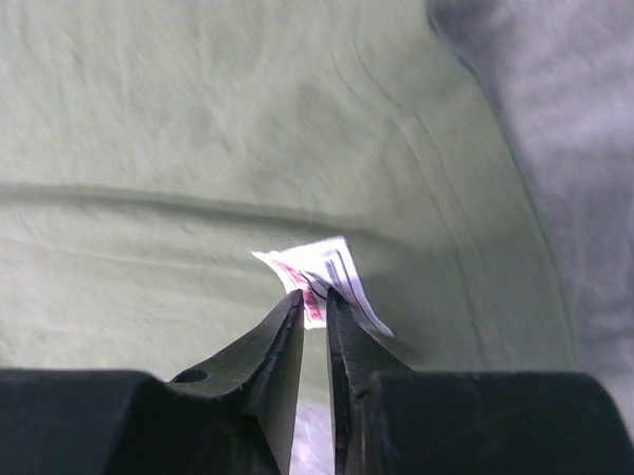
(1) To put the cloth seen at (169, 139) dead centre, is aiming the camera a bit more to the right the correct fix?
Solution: No.
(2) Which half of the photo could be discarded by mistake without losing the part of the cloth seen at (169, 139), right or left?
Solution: Right.
